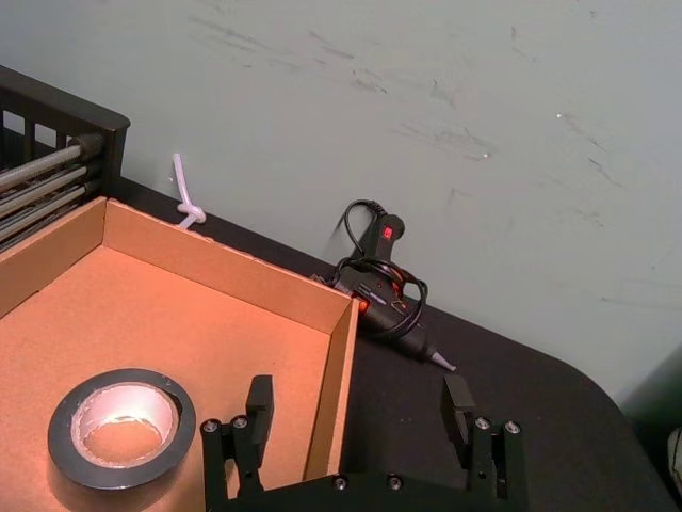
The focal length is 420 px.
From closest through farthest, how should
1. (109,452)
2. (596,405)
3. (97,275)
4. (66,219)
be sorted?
(109,452), (66,219), (97,275), (596,405)

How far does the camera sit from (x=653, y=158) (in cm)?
33.7

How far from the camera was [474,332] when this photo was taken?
41.4 centimetres

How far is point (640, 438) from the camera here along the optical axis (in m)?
0.44

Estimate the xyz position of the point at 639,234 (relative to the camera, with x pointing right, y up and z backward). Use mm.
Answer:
(262, 25, -368)

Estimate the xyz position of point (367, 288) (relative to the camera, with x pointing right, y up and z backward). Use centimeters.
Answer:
(1.9, -2.1, -33.2)

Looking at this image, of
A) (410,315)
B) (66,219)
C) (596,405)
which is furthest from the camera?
(596,405)

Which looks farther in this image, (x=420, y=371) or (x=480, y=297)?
(x=480, y=297)

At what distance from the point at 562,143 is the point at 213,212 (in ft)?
1.04

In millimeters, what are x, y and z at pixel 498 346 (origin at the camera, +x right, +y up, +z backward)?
(151, -82, -409)

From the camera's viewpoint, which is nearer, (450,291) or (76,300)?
(76,300)

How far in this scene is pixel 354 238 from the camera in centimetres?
40.0

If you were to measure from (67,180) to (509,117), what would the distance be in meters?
0.32

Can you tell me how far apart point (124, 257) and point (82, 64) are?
189mm

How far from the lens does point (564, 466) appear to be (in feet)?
1.01

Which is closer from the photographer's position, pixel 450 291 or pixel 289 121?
pixel 289 121

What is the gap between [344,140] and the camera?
361 mm

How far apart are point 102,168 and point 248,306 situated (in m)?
0.14

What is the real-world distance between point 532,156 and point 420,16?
143 mm

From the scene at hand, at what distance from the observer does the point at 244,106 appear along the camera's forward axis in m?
0.36

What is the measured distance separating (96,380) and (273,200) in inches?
9.18

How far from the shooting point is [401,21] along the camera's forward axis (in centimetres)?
31.4

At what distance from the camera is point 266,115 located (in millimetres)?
360
